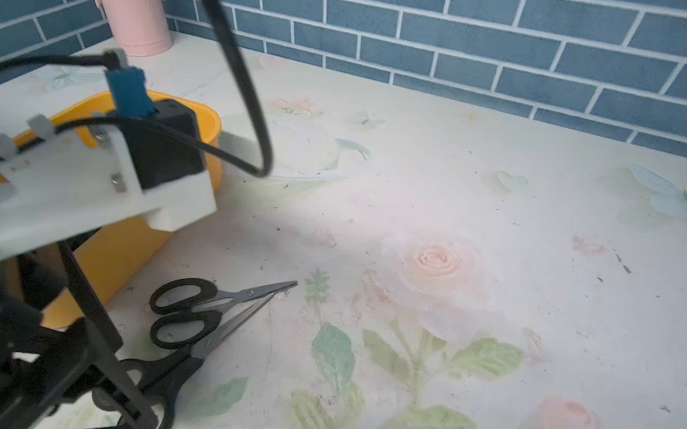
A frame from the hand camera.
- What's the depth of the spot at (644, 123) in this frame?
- Maybe 52 cm.
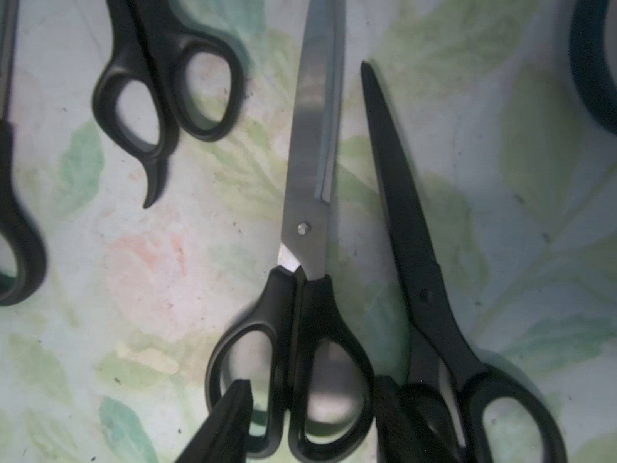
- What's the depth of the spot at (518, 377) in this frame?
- Maybe 10 cm.
